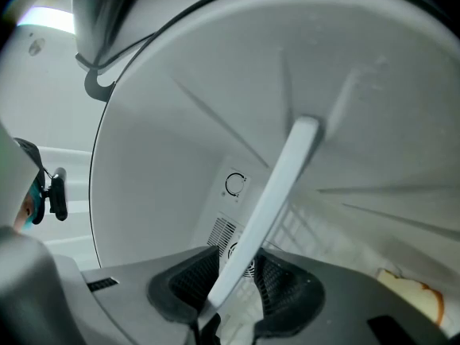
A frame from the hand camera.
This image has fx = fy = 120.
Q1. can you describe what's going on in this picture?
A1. a gripper with dark ridged pads is lined up with a long white bar on a big, smooth, pale surface. there's a panel with round markings and vent-like slots behind the bar, and what looks like a slice of bread off to one side. a bright light and some dark gear show at the left edge.

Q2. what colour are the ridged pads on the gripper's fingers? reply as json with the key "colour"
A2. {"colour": "black"}

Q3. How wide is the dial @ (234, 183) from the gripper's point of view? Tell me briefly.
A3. To fit around the dial @ (234, 183), the fingers should spread 3.9 centimetres.

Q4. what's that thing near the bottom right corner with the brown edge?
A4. it looks like a slice of bread with a brown crust.

